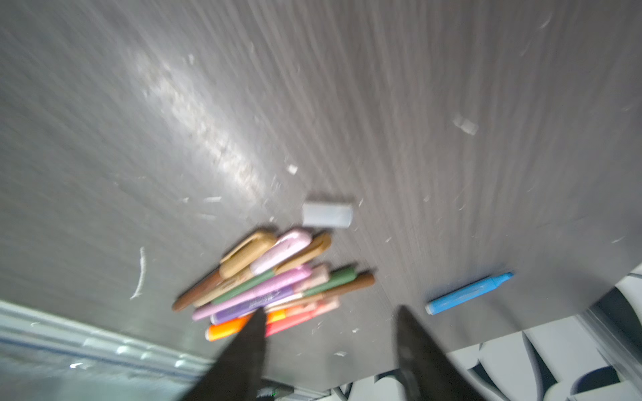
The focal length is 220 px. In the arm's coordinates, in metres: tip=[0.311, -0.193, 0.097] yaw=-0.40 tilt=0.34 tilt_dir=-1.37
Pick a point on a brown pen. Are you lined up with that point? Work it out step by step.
Brown pen: at (364, 280)
Spot straight below the gripper: (303, 185)
Error right in the picture ≈ 0.054 m
Error up in the picture ≈ -0.126 m
Picture right, in the arm's axes = (cos(yaw), sin(yaw)) = (cos(-0.40), sin(-0.40)) = (0.921, -0.389)
Picture up, in the arm's axes = (-sin(yaw), cos(yaw)) = (0.389, 0.921)
Move = error right * picture right + error up * picture up = 0.054 * (0.921, -0.389) + (-0.126) * (0.389, 0.921) = (0.001, -0.137) m
Target = tip + move = (0.311, -0.193) + (0.001, -0.137) = (0.312, -0.330) m
Length of the move = sqrt(0.001^2 + (-0.137)^2) = 0.137 m
Lined up (within 0.02 m)? 0.137 >= 0.02, so no
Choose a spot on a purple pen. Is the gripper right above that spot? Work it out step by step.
Purple pen: at (224, 315)
Spot straight below the gripper: (303, 185)
Error right in the picture ≈ -0.094 m
Error up in the picture ≈ -0.138 m
Picture right, in the arm's axes = (cos(yaw), sin(yaw)) = (cos(-0.40), sin(-0.40)) = (0.921, -0.389)
Picture up, in the arm's axes = (-sin(yaw), cos(yaw)) = (0.389, 0.921)
Move = error right * picture right + error up * picture up = -0.094 * (0.921, -0.389) + (-0.138) * (0.389, 0.921) = (-0.140, -0.091) m
Target = tip + move = (0.311, -0.193) + (-0.140, -0.091) = (0.171, -0.284) m
Length of the move = sqrt((-0.140)^2 + (-0.091)^2) = 0.167 m
Lined up (within 0.02 m)? 0.167 >= 0.02, so no
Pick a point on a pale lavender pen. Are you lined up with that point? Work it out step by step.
Pale lavender pen: at (299, 273)
Spot straight below the gripper: (303, 185)
Error right in the picture ≈ -0.012 m
Error up in the picture ≈ -0.088 m
Picture right, in the arm's axes = (cos(yaw), sin(yaw)) = (cos(-0.40), sin(-0.40)) = (0.921, -0.389)
Picture up, in the arm's axes = (-sin(yaw), cos(yaw)) = (0.389, 0.921)
Move = error right * picture right + error up * picture up = -0.012 * (0.921, -0.389) + (-0.088) * (0.389, 0.921) = (-0.045, -0.076) m
Target = tip + move = (0.311, -0.193) + (-0.045, -0.076) = (0.266, -0.269) m
Length of the move = sqrt((-0.045)^2 + (-0.076)^2) = 0.088 m
Lined up (within 0.02 m)? 0.088 >= 0.02, so no
